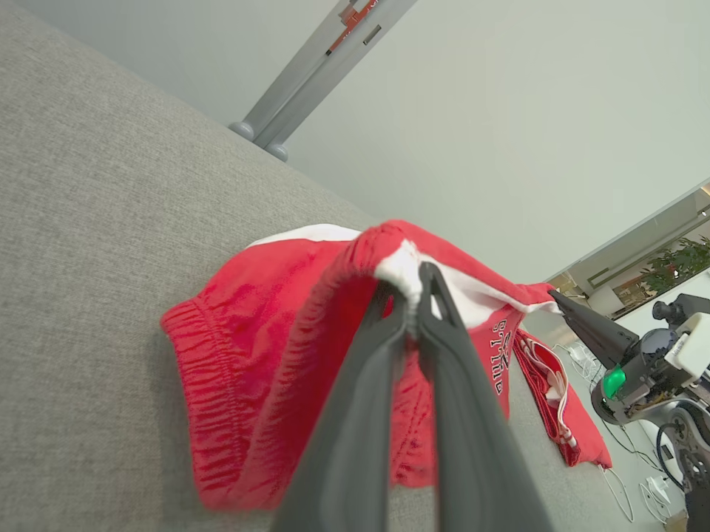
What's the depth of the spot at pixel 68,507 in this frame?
121 millimeters.
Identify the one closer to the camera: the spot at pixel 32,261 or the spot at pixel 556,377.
The nearer one is the spot at pixel 32,261.
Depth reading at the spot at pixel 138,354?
I'd say 161 millimeters.
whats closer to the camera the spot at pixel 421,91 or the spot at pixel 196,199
It looks like the spot at pixel 196,199 is nearer.
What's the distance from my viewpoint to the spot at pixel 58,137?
It's roughly 194 millimeters from the lens.
